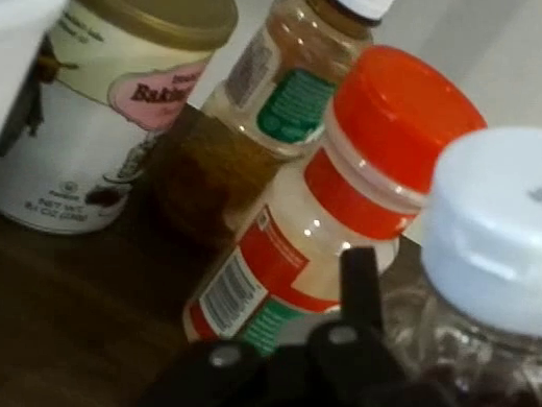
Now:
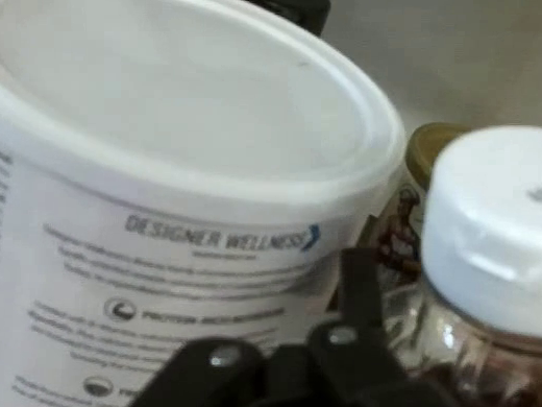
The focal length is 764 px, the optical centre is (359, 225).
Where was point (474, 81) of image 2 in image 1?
out of view
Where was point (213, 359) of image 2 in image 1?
on the gripper
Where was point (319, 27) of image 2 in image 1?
out of view
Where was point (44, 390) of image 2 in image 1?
out of view
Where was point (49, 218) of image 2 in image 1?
out of view
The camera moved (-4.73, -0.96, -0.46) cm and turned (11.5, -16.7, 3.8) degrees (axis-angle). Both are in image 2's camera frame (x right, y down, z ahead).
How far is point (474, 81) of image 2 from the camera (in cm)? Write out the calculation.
Match in image 1: out of view, so can't triangulate
Estimated depth ≈ 49.8 cm
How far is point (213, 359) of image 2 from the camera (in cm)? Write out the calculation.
Match in image 1: it moves with the camera, so can't triangulate
Estimated depth ≈ 11.5 cm
